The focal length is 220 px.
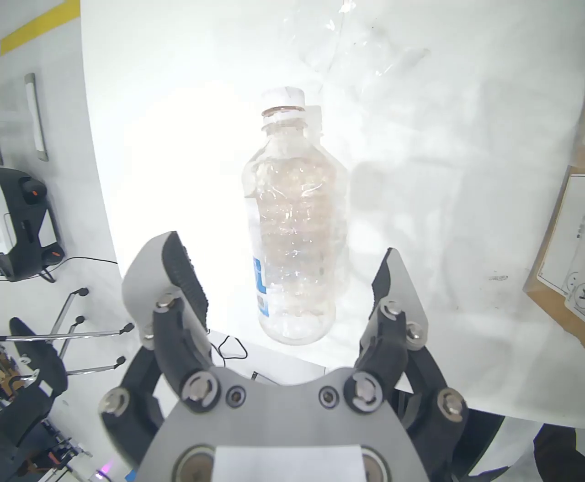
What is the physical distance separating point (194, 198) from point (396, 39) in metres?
0.21

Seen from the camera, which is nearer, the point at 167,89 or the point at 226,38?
the point at 226,38

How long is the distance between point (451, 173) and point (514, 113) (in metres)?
0.05

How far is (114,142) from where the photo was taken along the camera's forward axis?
0.24 m

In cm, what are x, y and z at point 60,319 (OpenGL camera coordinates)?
(-139.5, -47.5, -125.7)

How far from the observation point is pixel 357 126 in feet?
0.53

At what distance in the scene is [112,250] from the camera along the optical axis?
124.9cm

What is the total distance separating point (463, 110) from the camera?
13.8 centimetres

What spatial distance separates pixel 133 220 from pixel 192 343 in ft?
0.86

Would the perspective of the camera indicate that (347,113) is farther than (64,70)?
No

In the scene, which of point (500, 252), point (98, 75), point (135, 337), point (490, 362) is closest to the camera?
point (500, 252)

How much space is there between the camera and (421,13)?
127 mm

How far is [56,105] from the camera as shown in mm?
1042

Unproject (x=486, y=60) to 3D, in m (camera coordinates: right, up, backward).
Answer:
(0.130, 0.118, -0.124)

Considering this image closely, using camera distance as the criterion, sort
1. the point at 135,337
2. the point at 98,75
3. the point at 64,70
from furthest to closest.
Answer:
the point at 135,337, the point at 64,70, the point at 98,75

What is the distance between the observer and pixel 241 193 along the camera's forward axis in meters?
0.21

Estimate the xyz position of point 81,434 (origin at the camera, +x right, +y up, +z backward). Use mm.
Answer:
(-2755, -2580, -2592)

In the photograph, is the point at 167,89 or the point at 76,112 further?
the point at 76,112

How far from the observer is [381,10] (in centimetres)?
13.3

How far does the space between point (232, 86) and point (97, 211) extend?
1.43 meters

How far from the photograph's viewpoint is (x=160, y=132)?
21.5 cm

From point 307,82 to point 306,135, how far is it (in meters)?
0.04

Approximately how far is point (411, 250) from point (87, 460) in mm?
4932
